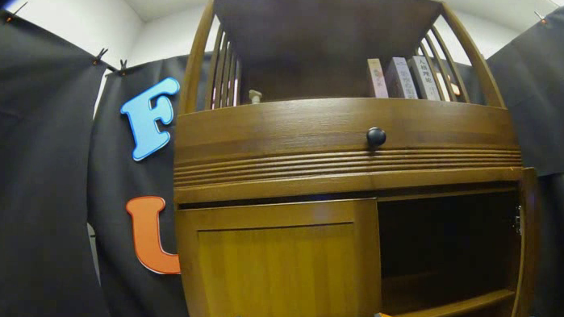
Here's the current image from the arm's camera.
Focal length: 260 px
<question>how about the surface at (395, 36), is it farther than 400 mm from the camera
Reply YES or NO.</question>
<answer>YES.</answer>
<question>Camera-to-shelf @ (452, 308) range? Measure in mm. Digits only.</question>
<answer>260</answer>
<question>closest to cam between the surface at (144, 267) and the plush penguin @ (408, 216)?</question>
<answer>Not in this picture.</answer>
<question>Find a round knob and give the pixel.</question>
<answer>(375, 137)</answer>
